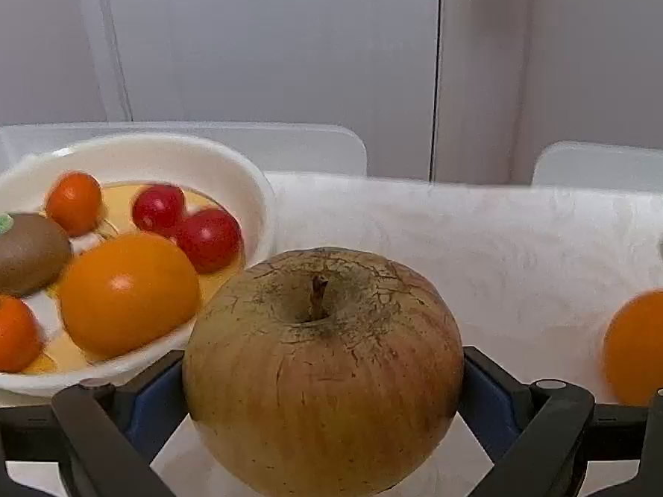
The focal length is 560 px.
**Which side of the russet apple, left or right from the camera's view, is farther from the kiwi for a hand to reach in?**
right

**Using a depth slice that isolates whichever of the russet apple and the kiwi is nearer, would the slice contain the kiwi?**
no

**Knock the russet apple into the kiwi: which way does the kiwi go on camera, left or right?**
left

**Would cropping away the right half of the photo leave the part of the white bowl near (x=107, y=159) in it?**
yes

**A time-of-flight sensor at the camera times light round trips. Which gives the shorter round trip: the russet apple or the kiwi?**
the russet apple

